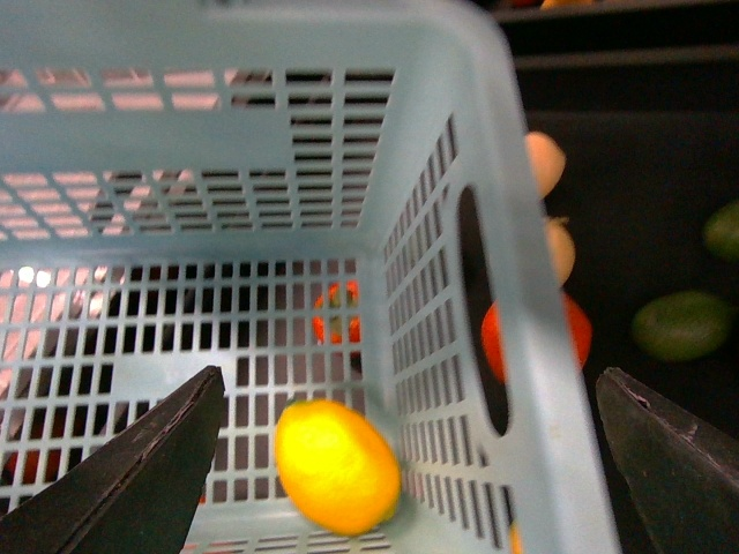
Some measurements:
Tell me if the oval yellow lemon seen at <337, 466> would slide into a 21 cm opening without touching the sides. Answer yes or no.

Yes.

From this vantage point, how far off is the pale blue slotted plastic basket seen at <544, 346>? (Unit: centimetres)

15.2 cm.

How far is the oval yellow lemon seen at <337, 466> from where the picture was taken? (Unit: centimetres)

26.5 cm.

